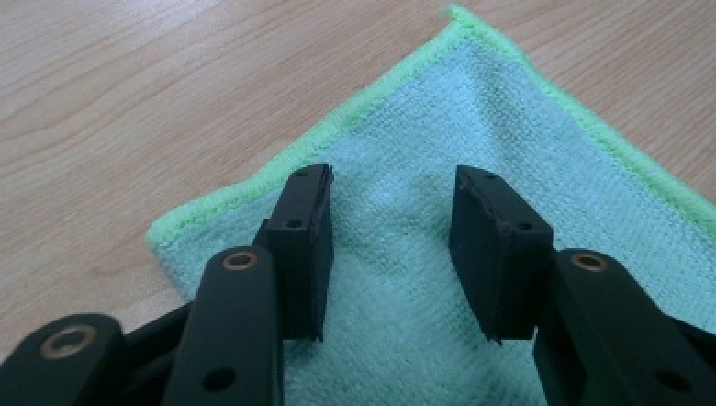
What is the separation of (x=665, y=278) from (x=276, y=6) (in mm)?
145

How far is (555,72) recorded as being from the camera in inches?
5.38

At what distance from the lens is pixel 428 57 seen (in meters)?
0.128

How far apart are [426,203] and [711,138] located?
10.6cm

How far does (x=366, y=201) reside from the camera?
10.2 cm

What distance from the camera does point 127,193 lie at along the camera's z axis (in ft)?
0.375

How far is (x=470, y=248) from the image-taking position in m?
0.086

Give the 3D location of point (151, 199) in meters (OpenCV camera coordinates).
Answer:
(-0.059, -0.001, 0.114)

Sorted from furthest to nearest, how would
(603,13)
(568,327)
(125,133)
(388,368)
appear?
(603,13)
(125,133)
(388,368)
(568,327)

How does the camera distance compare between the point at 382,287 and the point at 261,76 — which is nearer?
the point at 382,287

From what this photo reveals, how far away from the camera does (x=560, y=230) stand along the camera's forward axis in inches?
4.00

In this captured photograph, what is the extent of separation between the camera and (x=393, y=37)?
139mm

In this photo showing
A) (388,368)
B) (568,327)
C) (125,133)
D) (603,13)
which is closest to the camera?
(568,327)

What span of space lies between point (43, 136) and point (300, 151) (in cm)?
7.7

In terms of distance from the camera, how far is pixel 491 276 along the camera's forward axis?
7.7 cm

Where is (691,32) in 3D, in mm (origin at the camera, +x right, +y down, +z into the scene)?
(125, -64, 146)

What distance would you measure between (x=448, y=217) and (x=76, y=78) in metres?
0.123

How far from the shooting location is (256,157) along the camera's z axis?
0.395 feet

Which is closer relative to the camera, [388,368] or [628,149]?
[388,368]

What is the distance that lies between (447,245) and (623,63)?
10.3 centimetres

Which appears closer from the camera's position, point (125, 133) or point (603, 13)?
point (125, 133)

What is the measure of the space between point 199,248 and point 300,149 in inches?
1.57

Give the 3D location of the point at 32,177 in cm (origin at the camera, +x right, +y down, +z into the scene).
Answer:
(-9.3, -0.7, 11.5)
